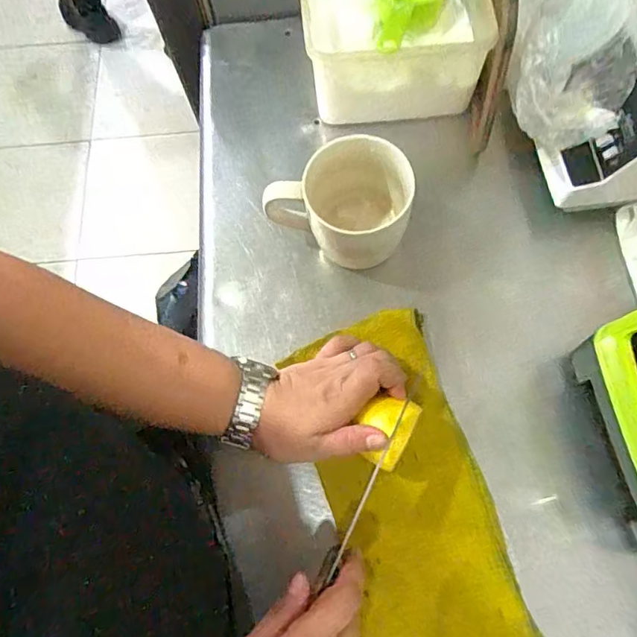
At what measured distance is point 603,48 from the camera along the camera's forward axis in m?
0.41

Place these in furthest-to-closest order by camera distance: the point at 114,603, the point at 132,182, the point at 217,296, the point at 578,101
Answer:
the point at 132,182 > the point at 217,296 > the point at 578,101 > the point at 114,603

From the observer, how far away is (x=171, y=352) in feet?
1.25

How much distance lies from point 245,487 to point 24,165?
76.01 inches

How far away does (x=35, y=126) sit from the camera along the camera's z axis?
1940 millimetres

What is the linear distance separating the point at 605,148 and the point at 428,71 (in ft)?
0.56

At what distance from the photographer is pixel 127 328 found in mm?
374

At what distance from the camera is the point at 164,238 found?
6.725ft

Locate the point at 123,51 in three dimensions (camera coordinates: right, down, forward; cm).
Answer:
(-75.8, -104.2, 197.9)

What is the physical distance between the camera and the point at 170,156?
1.87 meters

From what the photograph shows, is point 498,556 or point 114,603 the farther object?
point 498,556

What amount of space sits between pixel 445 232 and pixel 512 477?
0.24m

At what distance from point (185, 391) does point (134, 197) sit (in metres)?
1.78

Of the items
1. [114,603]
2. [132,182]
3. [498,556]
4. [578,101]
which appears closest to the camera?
[114,603]

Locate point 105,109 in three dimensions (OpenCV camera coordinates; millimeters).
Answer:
(-791, -780, 1902)

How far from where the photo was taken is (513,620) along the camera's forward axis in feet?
1.30

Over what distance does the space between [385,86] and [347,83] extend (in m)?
0.04

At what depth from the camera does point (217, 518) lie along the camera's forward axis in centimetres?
37.3

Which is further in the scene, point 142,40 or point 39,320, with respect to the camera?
point 142,40

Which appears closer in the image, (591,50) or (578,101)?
(578,101)

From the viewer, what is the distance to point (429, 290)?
49.8cm

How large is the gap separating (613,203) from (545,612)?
0.35 metres

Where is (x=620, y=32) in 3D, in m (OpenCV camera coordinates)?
(0.246, -0.234, 0.403)
